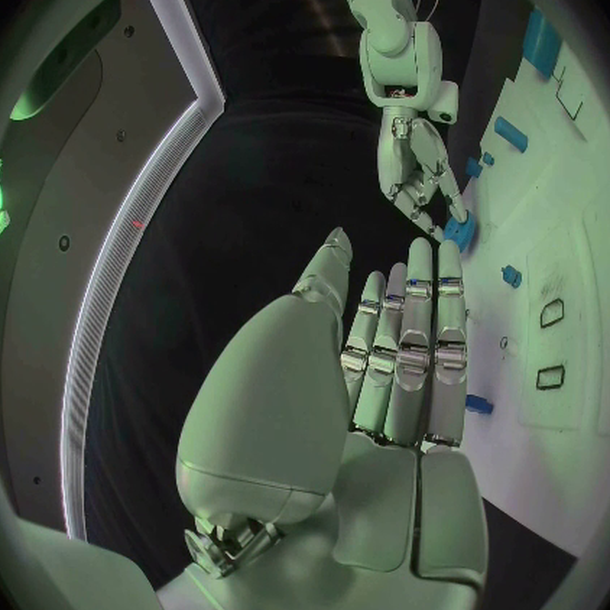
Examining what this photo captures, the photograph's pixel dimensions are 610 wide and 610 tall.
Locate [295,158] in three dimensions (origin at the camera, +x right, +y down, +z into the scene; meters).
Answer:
(-0.053, -0.605, 0.912)

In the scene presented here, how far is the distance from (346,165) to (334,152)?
0.101m

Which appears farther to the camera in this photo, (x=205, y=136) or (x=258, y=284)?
(x=205, y=136)

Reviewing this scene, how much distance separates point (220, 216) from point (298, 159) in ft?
1.498

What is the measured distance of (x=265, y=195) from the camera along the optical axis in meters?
0.886

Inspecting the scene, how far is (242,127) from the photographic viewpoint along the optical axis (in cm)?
110.9

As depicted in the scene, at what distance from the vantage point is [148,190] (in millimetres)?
1014

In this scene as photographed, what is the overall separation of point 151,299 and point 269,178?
0.827 m

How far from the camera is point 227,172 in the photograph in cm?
100.2

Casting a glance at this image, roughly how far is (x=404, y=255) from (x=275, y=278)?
0.502 metres

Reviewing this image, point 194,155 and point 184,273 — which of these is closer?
point 184,273

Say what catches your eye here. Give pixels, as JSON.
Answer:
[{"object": "gear", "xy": [458, 232]}]

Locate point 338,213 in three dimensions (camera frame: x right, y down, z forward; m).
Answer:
(0.139, -0.307, 0.781)

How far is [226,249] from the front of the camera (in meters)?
0.858

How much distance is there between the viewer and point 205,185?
40.09 inches

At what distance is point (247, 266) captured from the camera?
0.810 metres

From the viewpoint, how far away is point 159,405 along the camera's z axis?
0.747 m
